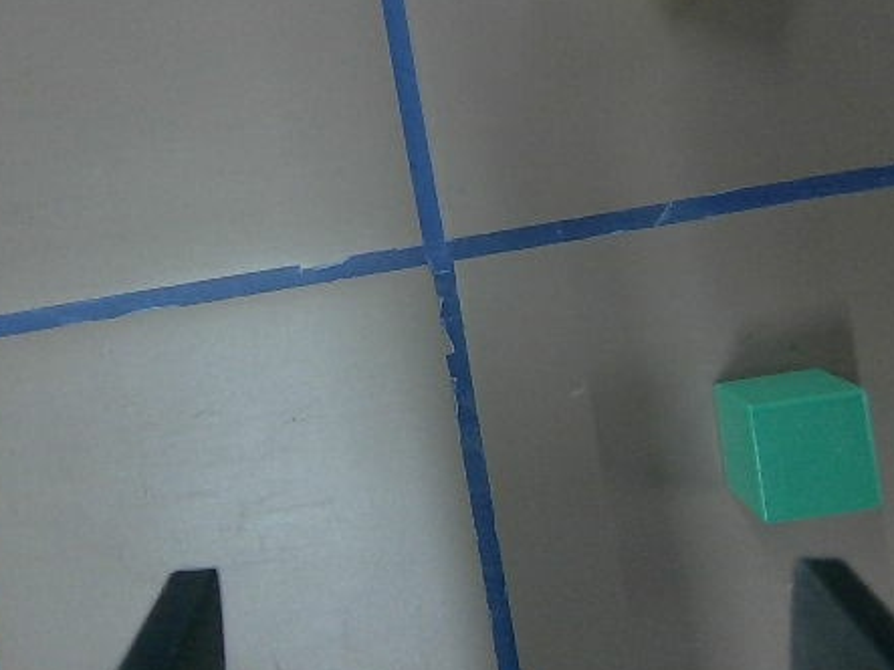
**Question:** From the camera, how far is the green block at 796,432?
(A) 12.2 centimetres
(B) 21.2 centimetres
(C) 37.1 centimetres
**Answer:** C

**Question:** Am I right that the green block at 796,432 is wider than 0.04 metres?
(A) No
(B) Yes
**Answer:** B

